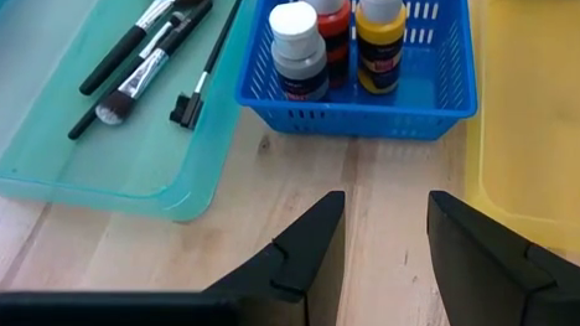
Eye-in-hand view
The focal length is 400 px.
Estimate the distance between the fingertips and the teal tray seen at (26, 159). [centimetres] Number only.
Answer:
31.3
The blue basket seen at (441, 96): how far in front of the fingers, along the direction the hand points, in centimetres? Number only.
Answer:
20.5
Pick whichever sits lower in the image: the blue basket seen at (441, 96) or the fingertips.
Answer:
The fingertips
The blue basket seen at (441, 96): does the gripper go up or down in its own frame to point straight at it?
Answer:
down
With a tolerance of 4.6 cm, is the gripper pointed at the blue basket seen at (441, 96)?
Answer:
No
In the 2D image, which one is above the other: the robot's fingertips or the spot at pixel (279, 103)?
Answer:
The spot at pixel (279, 103)
